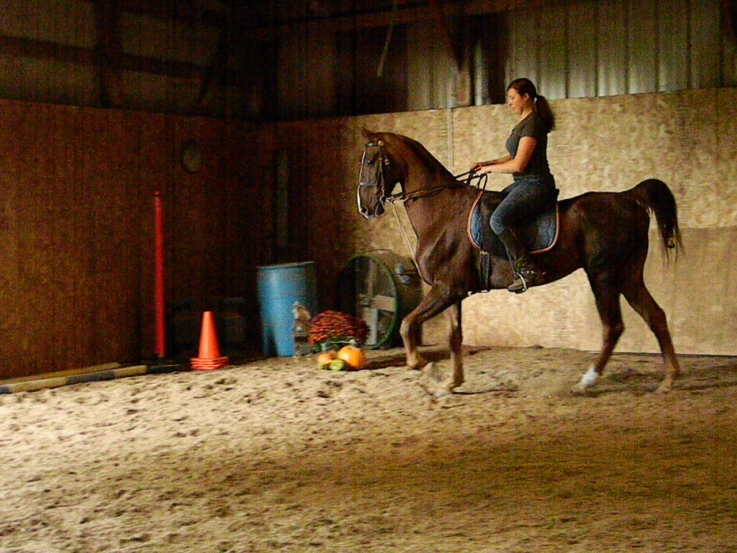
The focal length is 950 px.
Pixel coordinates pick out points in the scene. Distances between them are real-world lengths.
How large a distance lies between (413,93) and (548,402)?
5249 millimetres

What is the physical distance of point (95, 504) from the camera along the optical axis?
175 inches

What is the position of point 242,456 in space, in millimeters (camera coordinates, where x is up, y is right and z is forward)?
(-1020, -717, 5371)

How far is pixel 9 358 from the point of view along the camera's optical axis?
27.5 feet

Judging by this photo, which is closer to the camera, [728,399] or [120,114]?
[728,399]

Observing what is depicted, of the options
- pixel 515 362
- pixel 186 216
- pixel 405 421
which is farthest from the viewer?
pixel 186 216

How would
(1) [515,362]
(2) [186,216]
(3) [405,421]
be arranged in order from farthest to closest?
(2) [186,216]
(1) [515,362]
(3) [405,421]

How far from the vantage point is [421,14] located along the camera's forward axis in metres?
10.8

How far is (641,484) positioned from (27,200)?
613cm

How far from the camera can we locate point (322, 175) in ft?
36.1

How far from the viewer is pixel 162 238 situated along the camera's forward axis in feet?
32.4

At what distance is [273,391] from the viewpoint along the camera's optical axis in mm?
7578

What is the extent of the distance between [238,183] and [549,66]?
3.76 metres

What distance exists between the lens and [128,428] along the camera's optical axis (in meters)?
6.27

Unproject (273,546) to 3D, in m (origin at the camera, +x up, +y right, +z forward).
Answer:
(-1.08, -0.38, 3.78)

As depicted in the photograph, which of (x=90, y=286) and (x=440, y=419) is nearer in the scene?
(x=440, y=419)

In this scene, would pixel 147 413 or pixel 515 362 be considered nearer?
pixel 147 413

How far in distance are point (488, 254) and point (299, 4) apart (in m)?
5.83

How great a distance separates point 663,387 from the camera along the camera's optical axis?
705 centimetres

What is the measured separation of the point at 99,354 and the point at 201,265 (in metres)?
1.74

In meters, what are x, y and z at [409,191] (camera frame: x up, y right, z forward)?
(0.65, 0.31, 7.29)

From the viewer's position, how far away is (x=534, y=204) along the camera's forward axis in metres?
6.85

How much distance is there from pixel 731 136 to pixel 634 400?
3.24 metres
